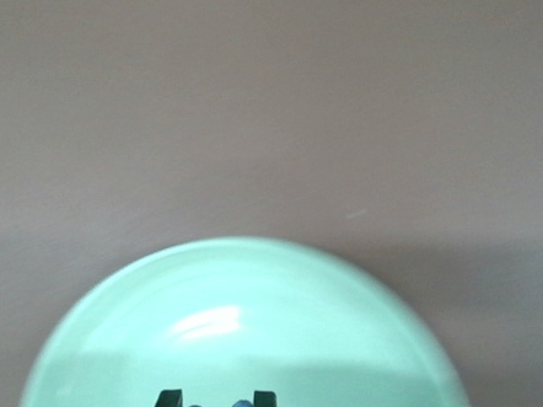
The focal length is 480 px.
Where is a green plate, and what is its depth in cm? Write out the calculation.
Position in the image: (219, 319)
Edges: (50, 340), (461, 387)
Apparent span = √((461 - 50)² + (387 - 340)²) = 414 px
True span ≈ 19.4 cm
Distance from the camera = focal length · true span / apparent span = 480 · 19.4 / 414 = 22.5 cm
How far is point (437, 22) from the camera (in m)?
0.233
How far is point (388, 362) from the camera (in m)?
0.217
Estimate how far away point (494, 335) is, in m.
0.225
